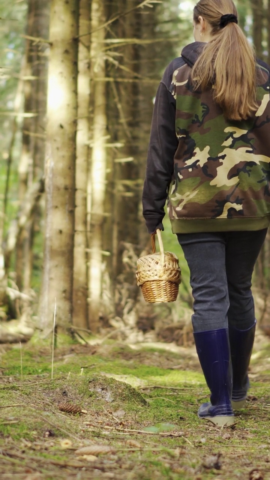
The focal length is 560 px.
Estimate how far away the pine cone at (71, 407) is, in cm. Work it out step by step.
Endpoints: (58, 405), (81, 410)
Physical size ≈ 12.4 cm
Apparent size = sqrt((81 - 58)^2 + (410 - 405)^2) = 24 px
Depth = focal length * physical size / apparent size = 560 * 12.4 / 24 = 289.3 cm
